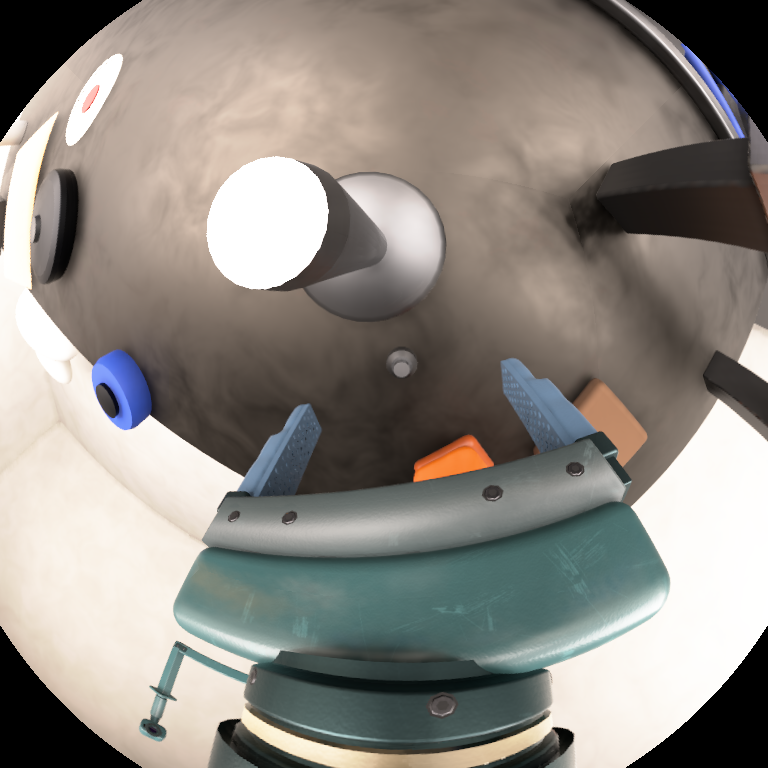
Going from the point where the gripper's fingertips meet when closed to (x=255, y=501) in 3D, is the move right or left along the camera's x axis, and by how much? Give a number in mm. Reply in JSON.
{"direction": "left", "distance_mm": 51}

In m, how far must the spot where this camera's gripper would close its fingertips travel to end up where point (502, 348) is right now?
0.10

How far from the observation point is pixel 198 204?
16.1cm

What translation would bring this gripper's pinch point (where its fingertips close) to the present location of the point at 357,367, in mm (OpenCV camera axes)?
(-34, -21, 68)

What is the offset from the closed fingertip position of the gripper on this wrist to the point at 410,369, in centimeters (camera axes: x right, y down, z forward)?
(0.8, -1.9, 5.3)

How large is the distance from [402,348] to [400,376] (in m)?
0.02

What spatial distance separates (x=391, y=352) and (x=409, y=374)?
22 millimetres

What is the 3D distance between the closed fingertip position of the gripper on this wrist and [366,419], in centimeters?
9.7

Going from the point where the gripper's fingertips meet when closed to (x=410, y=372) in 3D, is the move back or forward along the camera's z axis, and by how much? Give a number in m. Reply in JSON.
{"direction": "forward", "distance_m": 0.054}

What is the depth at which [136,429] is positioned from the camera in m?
1.50

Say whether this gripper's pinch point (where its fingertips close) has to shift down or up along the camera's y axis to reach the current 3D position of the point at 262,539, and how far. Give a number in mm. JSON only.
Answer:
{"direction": "down", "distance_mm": 31}

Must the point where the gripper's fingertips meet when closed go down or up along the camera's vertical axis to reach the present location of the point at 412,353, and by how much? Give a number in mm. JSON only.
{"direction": "up", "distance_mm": 31}

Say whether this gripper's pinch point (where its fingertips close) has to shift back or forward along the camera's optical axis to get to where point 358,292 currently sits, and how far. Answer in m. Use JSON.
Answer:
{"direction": "forward", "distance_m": 0.028}

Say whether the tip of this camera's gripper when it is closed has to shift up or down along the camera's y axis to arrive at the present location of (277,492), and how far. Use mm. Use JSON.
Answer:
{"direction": "down", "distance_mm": 38}

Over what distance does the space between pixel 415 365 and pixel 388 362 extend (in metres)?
0.02

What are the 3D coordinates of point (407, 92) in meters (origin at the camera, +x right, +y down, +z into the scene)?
(0.017, -0.214, 0.118)

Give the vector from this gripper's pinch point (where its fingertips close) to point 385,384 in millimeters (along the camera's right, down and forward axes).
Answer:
(-11, -8, 73)

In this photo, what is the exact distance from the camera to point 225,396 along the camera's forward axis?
0.24m

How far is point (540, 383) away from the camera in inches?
4.17

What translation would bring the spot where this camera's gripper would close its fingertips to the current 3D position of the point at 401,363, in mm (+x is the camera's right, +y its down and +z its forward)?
(1, -23, 45)
